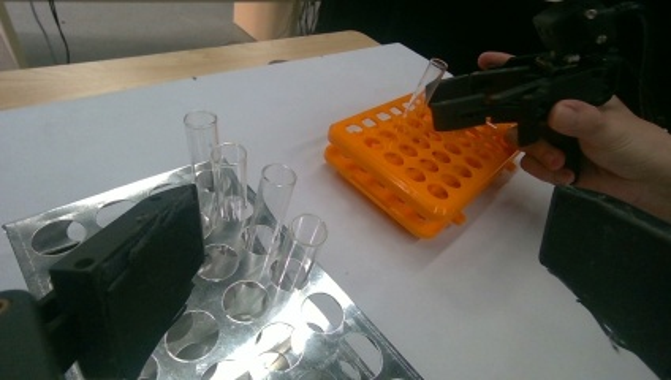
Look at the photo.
Is the spot at pixel (567, 86) further away from the camera than the metal rack at (261, 333)? Return a boolean. Answer: true
Is the spot at pixel (418, 152) further away from the camera than the spot at pixel (296, 339)? Return a boolean. Answer: true
Compute the depth of the spot at pixel (318, 214) in camera coordinates. Answer in a sentence. Answer: I'd say 0.285 metres.
What's the camera depth reading for the spot at pixel (67, 111)? Answer in a sentence. Answer: Its depth is about 0.300 metres.
So how far away from us is the spot at pixel (399, 198) in this picture? Answer in a sentence. Answer: It's about 0.285 metres away.
From the camera, how far is the spot at pixel (496, 160)? Tell me briefly. Answer: Somewhere near 0.320 metres.
Say how far the metal rack at (261, 333) is from the spot at pixel (418, 152). Tell me briefly. Answer: Around 0.212 metres, point to point.
